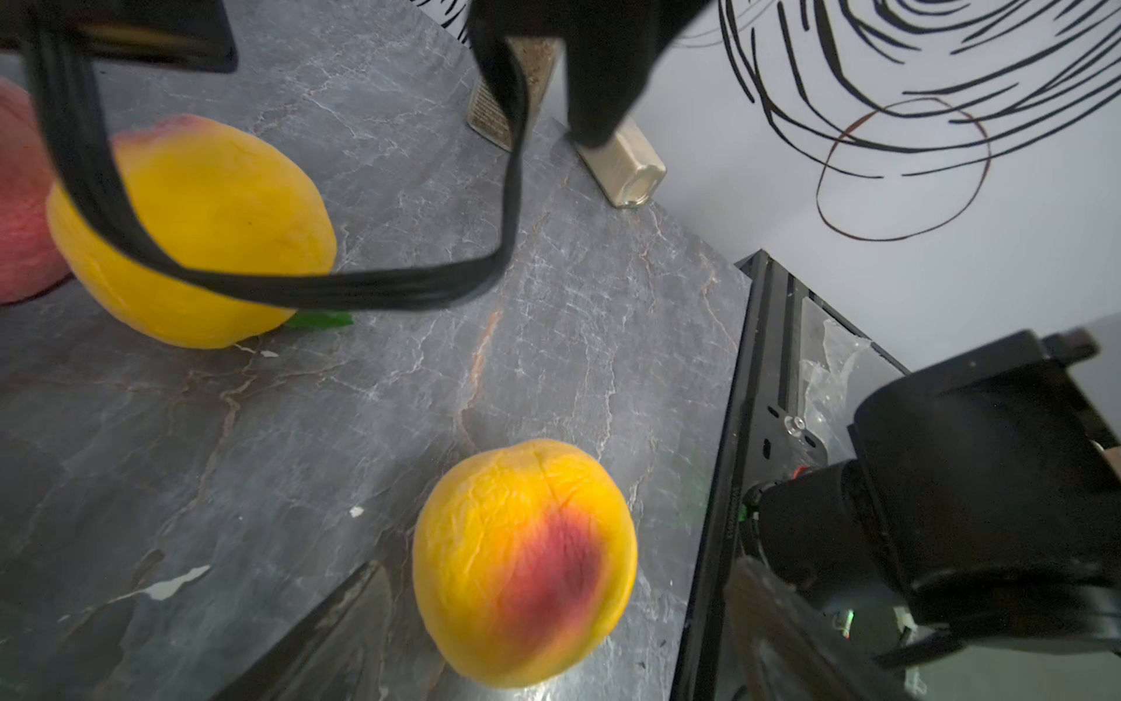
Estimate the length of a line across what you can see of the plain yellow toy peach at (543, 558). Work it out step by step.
Actual span: about 7.1 cm
Edge pixels: (415, 591), (635, 536)
Span in the image = sqrt((635 - 415)^2 + (591 - 536)^2) = 227 px
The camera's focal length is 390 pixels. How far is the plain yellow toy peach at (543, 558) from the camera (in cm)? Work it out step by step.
Distance = focal length * actual span / span in the image = 390 * 7.1 / 227 = 12.2 cm
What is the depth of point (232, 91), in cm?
23.9
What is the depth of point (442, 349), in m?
0.213
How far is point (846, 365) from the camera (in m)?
0.373
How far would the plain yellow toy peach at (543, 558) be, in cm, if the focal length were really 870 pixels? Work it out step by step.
Distance = focal length * actual span / span in the image = 870 * 7.1 / 227 = 27.2 cm
